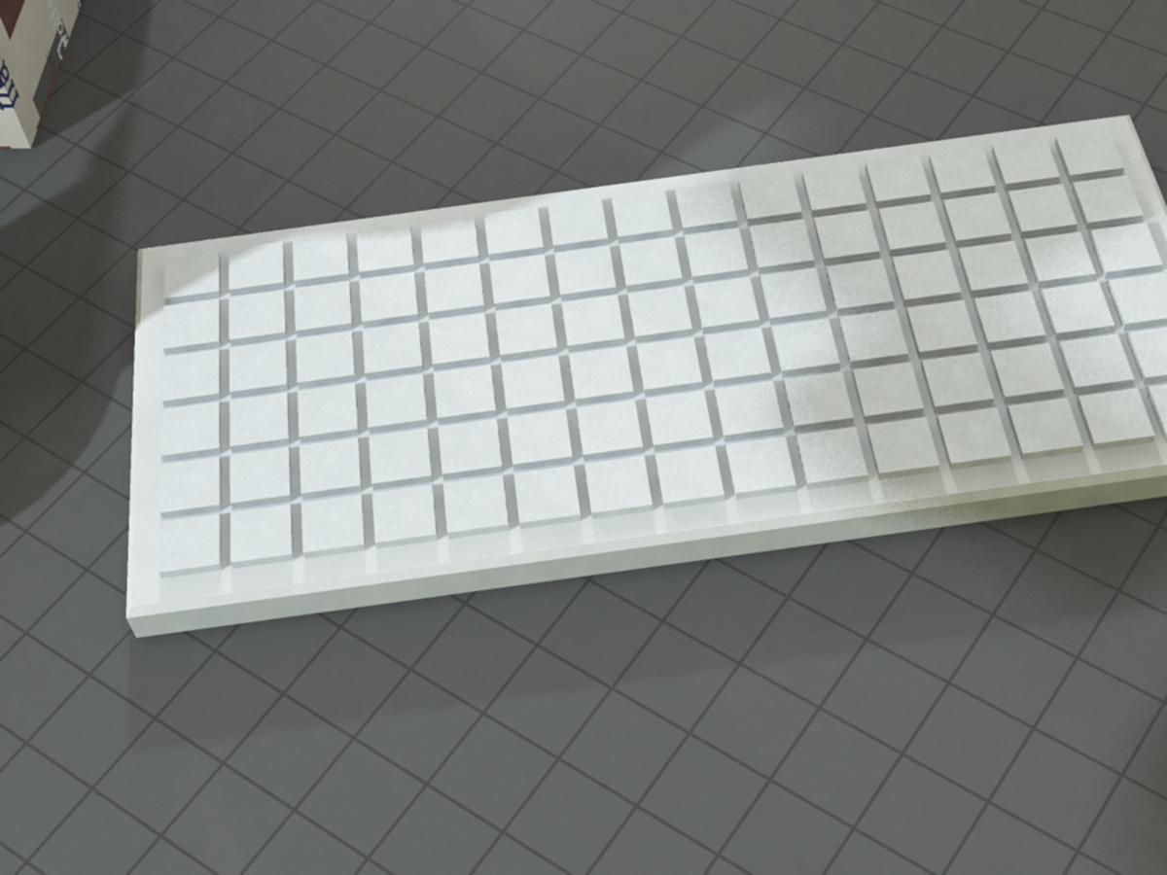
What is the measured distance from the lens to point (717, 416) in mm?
522

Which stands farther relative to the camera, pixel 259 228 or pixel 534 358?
pixel 259 228

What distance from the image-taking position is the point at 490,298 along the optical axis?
55.3 cm

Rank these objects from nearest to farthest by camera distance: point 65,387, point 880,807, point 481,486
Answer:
1. point 880,807
2. point 481,486
3. point 65,387

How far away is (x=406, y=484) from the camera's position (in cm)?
51.6

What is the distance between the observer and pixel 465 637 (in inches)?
19.81

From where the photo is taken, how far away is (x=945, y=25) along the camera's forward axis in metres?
0.627

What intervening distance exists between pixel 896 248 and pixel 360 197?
0.168 metres

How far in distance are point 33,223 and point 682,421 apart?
0.741 feet

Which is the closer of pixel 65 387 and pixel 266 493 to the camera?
pixel 266 493

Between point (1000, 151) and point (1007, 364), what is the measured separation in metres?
0.080

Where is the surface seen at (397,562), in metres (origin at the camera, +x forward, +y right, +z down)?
(0.502, -0.049, 0.033)

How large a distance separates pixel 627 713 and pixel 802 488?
7.6cm

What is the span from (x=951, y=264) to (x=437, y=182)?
163mm

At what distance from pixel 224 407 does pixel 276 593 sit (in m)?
0.064

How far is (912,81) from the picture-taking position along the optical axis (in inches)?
24.12

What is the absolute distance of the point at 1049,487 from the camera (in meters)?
0.502

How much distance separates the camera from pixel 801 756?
1.561 ft

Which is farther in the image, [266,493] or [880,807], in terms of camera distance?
[266,493]

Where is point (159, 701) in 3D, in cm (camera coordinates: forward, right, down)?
(49.9, -11.0, 6.8)

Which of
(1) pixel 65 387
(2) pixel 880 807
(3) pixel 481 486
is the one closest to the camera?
(2) pixel 880 807

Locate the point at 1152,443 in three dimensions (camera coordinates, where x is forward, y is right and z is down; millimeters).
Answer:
(507, 150, 2)

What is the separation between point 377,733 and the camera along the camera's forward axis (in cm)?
48.8
